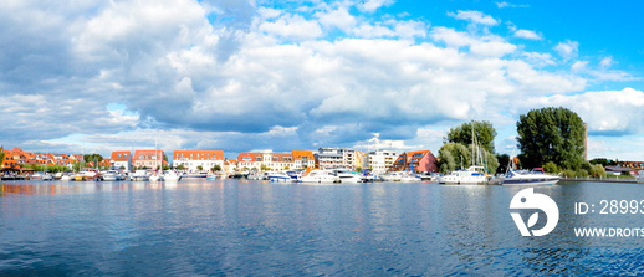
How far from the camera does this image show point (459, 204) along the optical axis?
40.3 metres

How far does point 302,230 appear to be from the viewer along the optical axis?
926 inches

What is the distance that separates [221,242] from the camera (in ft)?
64.1

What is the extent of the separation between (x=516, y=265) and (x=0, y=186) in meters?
82.7

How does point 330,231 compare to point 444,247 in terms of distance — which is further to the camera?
point 330,231

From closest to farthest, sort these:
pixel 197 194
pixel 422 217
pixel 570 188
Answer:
1. pixel 422 217
2. pixel 197 194
3. pixel 570 188

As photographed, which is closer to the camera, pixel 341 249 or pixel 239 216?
pixel 341 249

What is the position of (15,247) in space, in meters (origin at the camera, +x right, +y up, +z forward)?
(-12.42, -4.45, 18.08)

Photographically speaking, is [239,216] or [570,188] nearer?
[239,216]

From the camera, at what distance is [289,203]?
4196 centimetres

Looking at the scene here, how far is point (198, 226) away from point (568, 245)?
17.4 meters

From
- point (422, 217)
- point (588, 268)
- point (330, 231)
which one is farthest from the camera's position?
point (422, 217)

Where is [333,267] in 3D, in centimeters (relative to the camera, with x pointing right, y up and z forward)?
(36, -423, 1534)

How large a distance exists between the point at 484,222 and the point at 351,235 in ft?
29.9

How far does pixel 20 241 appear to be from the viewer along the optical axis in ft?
64.0

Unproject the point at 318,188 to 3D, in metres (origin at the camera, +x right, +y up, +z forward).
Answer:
(-0.63, -8.19, 76.76)

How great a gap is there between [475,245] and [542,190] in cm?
4719

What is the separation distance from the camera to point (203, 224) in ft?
84.5

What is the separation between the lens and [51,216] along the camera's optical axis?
28997 millimetres

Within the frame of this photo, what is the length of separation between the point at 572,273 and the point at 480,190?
163 ft

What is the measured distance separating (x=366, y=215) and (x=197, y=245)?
48.3 feet

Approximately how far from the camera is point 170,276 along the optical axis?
549 inches

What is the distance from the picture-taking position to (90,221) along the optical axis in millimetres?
26733
